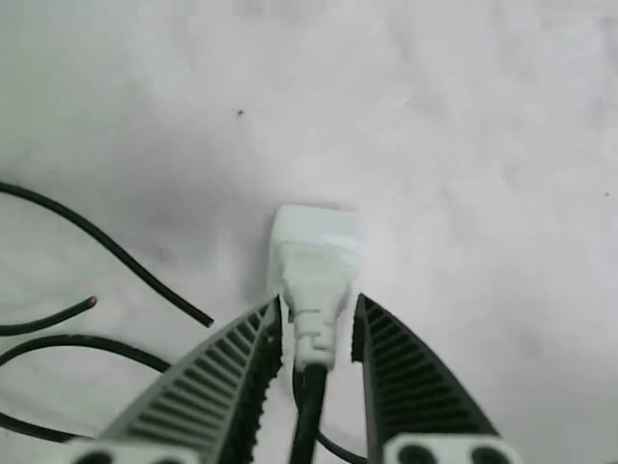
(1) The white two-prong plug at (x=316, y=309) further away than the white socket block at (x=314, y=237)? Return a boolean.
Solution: false
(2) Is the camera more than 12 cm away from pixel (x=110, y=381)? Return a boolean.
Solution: true
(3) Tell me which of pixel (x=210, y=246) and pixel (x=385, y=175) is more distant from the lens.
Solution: Probably pixel (x=210, y=246).
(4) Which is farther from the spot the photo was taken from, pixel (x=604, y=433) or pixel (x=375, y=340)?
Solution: The more distant is pixel (x=604, y=433).
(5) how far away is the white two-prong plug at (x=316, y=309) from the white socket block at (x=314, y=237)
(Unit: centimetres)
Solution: 2.9 cm
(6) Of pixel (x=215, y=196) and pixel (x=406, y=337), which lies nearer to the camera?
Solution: Pixel (x=406, y=337), by the look of it.
